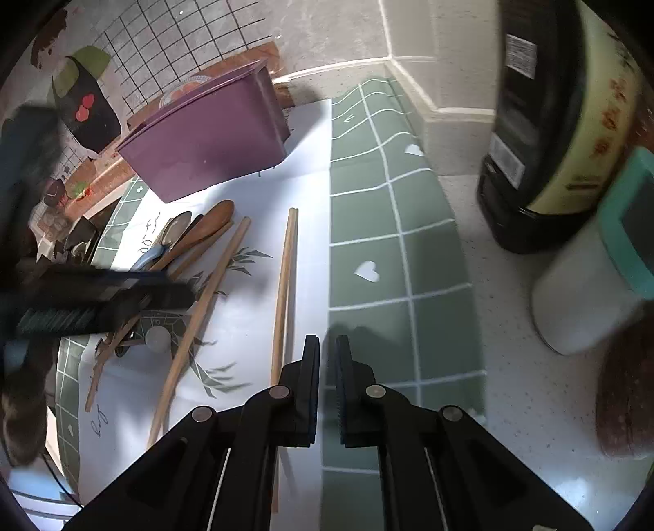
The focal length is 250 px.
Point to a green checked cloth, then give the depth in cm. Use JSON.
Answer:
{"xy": [380, 229], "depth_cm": 16.4}

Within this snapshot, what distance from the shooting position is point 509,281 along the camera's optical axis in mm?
129

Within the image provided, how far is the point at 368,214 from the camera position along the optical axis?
0.173 meters

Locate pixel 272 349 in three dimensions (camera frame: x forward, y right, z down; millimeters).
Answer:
(144, -32, 43)

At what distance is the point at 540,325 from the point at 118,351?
33.3 centimetres

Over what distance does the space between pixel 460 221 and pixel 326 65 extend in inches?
11.19

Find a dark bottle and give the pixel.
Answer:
[527,135]

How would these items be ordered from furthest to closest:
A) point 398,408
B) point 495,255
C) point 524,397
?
point 495,255 > point 524,397 > point 398,408

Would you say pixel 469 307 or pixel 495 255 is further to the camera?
pixel 495 255

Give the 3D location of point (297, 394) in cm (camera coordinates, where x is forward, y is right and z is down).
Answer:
(7.8, -1.0, 3.9)

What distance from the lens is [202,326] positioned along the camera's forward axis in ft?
0.547

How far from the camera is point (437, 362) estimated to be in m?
0.113

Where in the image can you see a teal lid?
(623,249)

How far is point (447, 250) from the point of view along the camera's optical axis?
0.136m

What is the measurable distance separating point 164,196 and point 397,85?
30.3cm

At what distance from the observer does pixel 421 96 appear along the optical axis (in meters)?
0.160

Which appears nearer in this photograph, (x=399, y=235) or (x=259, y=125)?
(x=399, y=235)

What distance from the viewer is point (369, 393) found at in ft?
0.251

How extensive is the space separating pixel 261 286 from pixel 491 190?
0.171m

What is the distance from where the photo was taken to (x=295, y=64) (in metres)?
0.253
